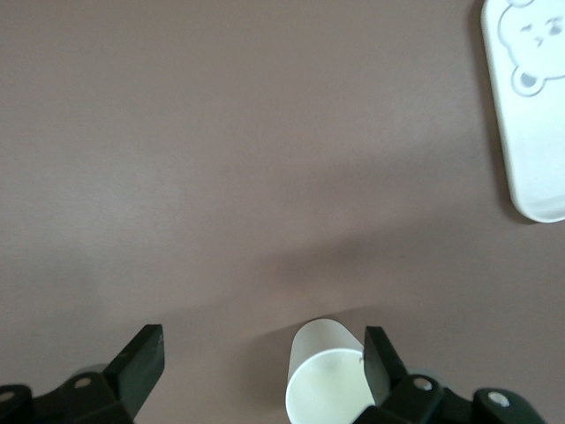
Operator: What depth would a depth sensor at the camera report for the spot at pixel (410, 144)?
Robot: 31.4 centimetres
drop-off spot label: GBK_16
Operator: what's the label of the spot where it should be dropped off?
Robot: GBK_16
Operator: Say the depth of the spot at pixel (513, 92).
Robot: 31.1 centimetres
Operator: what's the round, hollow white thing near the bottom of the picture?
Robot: it looks like a plain white cup tipped toward the camera.
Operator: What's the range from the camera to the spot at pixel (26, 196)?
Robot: 30.3 centimetres
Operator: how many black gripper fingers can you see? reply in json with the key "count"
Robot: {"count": 2}
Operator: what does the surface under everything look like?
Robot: it's a smooth, plain surface in a brownish grey colour.
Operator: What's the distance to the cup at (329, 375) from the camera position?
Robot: 32.3 centimetres
